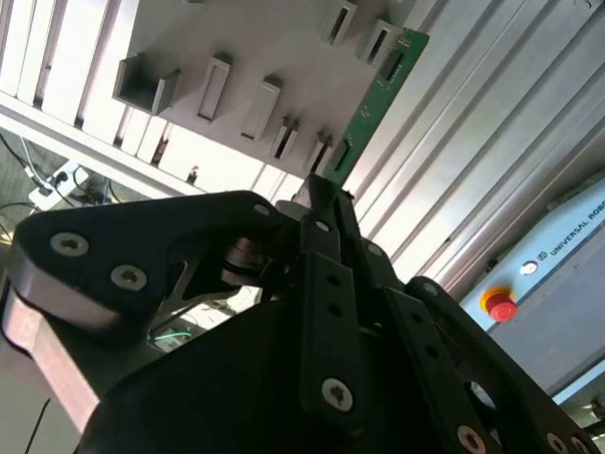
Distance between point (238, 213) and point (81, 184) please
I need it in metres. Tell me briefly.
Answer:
Close to 1.387m.
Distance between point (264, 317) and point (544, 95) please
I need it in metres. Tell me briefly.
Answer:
Close to 0.388m.
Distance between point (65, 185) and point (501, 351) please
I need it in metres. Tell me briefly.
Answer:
Close to 1.445m.
